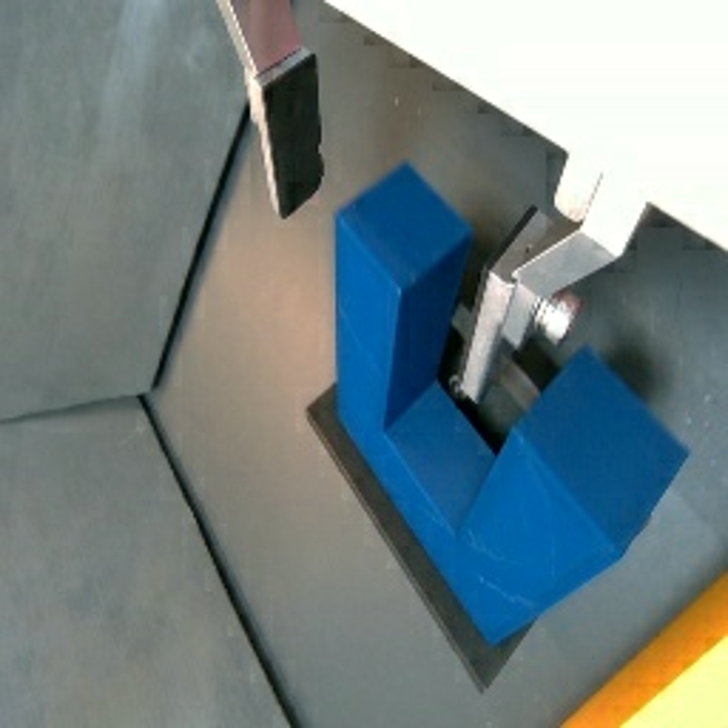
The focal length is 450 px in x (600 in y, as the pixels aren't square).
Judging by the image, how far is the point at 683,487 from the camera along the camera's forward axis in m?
0.163

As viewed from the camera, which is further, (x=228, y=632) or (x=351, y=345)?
(x=228, y=632)

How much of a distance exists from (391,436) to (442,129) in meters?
0.116

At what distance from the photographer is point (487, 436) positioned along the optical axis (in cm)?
19.9

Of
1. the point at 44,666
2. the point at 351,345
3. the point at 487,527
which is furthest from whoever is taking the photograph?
the point at 44,666

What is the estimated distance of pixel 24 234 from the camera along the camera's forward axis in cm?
30.9

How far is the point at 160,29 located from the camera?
0.263 m

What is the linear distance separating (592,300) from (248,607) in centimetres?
26.1

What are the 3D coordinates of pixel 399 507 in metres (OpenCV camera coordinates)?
(0.019, 0.048, 0.196)

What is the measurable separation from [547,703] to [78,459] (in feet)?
1.153

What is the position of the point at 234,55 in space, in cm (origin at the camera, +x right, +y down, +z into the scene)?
(-7.4, -14.1, 26.9)

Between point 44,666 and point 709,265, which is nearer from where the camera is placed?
point 709,265

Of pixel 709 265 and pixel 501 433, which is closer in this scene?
pixel 709 265

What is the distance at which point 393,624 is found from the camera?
240 mm

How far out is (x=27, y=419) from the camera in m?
0.370

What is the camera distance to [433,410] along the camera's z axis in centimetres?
18.0

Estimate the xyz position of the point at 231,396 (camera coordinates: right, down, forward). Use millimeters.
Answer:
(-87, 17, 311)

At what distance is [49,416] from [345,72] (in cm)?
32.1

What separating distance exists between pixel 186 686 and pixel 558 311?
0.293 meters

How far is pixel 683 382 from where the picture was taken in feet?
0.530

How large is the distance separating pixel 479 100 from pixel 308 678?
10.46 inches

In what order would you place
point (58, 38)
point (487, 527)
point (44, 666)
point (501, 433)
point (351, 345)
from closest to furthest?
point (487, 527)
point (351, 345)
point (501, 433)
point (58, 38)
point (44, 666)

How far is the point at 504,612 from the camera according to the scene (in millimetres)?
152
